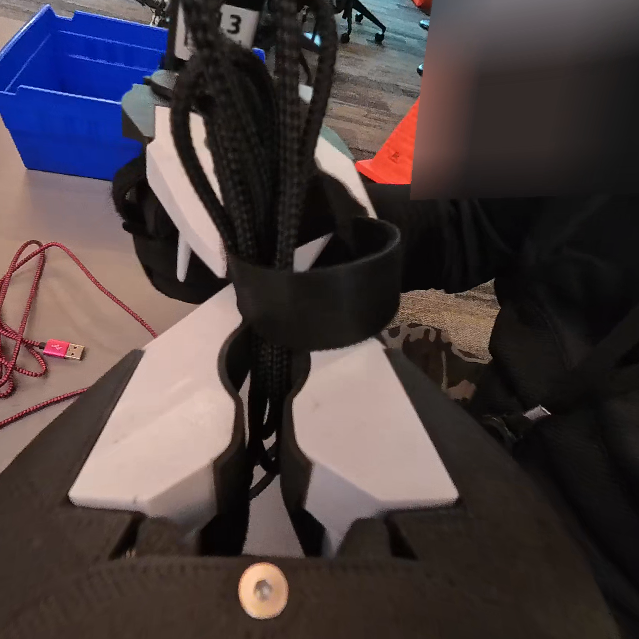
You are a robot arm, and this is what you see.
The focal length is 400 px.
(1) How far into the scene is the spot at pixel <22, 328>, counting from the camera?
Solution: ~11.9in
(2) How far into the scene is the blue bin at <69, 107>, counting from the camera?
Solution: ~14.4in
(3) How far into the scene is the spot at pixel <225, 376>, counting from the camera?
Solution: ~3.4in
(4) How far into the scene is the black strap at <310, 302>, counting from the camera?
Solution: ~3.4in
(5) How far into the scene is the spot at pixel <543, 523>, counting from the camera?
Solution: ~2.6in
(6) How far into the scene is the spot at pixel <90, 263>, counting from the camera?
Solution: ~14.7in
